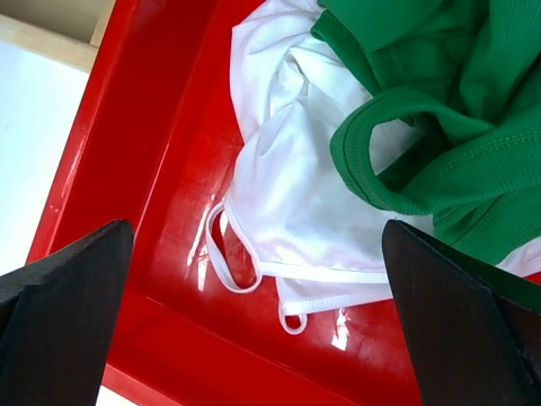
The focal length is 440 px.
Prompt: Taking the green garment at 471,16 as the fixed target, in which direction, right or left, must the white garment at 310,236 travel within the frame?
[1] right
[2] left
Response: [1]

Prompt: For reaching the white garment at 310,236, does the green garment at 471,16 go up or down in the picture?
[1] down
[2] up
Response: [1]

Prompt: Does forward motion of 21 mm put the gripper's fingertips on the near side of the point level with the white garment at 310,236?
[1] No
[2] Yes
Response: [2]

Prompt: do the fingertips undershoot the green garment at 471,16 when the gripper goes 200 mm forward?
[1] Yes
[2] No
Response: [2]

